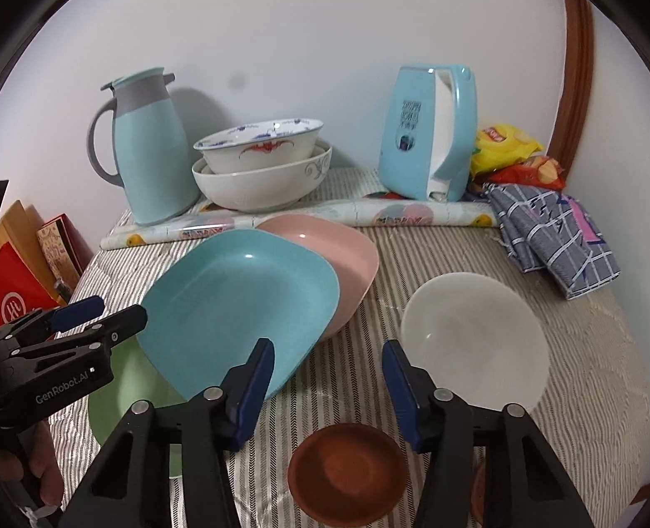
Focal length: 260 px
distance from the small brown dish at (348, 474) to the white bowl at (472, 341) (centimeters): 15.7
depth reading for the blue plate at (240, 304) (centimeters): 19.8
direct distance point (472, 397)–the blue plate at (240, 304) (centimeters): 20.8
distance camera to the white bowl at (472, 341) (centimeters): 19.9
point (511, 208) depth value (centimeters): 26.5
